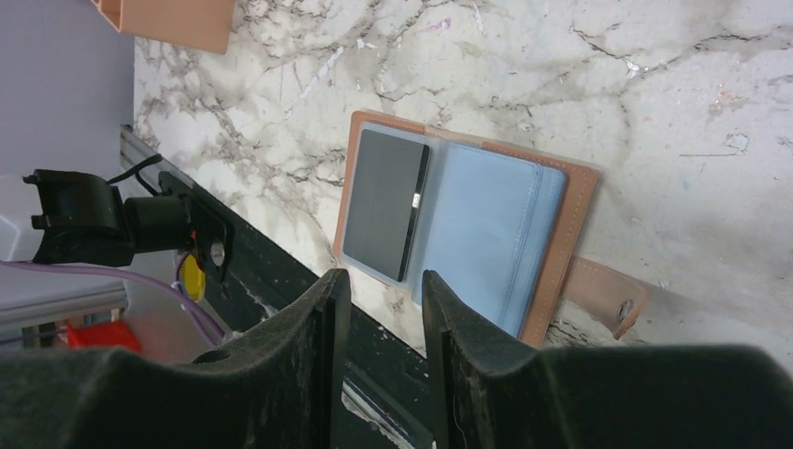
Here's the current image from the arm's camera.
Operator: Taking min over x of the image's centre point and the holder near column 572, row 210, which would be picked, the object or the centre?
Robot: the centre
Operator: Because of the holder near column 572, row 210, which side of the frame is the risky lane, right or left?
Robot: right
